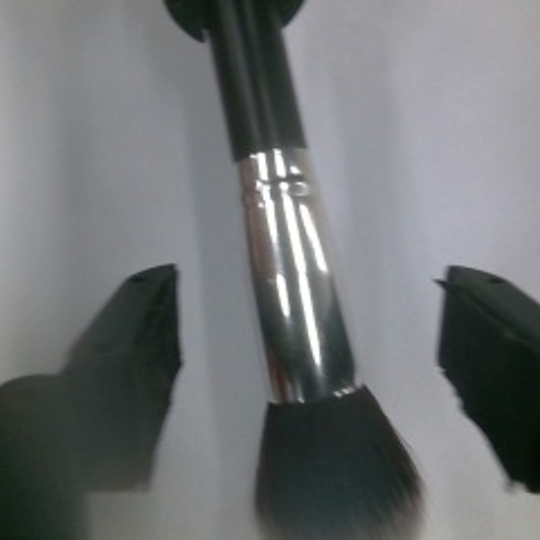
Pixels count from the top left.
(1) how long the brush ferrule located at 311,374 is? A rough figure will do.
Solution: 5 centimeters.
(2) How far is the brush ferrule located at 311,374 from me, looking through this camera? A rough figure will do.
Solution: 9 centimeters.
